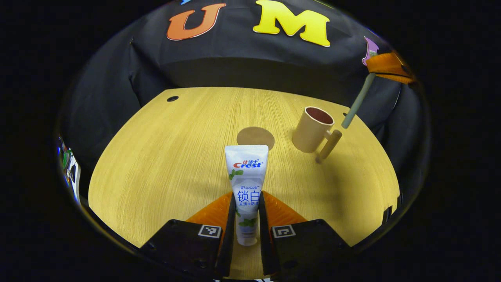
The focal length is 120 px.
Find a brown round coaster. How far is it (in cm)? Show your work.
Position in the image: (255, 135)
Endpoints: (238, 134), (274, 140)
Size in the image = sqrt((274 - 238)**2 + (140 - 134)**2) = 36 px
True size ~ 8.2 cm
Depth = focal length * true size / size in the image = 120 * 8.2 / 36 = 27.3 cm
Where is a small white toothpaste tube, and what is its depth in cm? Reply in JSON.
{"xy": [245, 157], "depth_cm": 11.0}
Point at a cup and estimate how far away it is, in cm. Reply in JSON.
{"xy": [315, 123], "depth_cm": 20.5}
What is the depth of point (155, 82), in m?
0.408
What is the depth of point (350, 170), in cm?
22.5
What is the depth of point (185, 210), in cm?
14.3
